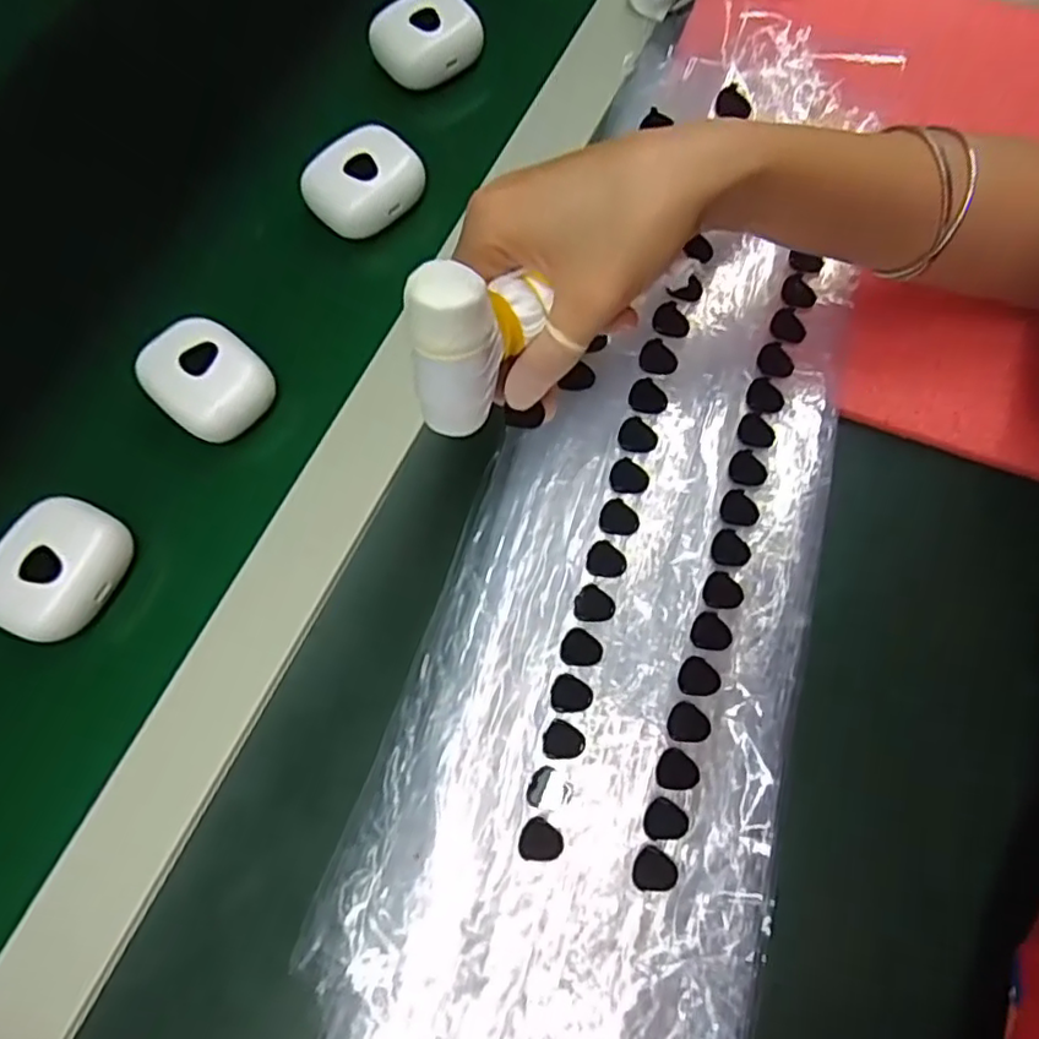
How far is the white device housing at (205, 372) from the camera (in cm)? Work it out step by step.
Opposite edges: (160, 333), (253, 425)
True size ≈ 6.1 cm
Size in pixels = √((253 − 160)² + (425 − 333)²) = 131 px
Focal length ≈ 720 px
Depth = focal length × true size ÷ size in pixels = 720 × 6.1 ÷ 131 = 33.5 cm
